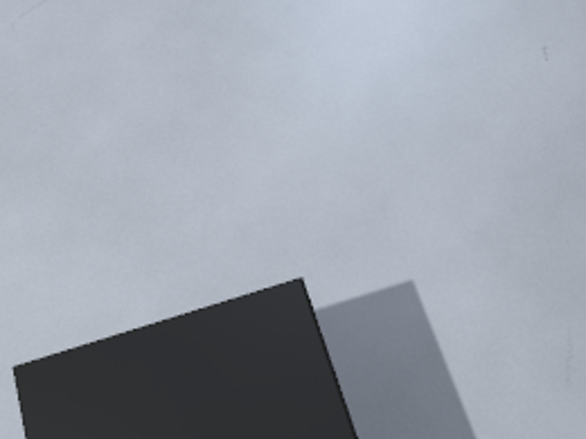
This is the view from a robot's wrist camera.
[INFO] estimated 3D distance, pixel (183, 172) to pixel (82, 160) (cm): 2.7
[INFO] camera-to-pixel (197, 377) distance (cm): 16.2
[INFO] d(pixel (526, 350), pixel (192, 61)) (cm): 11.6
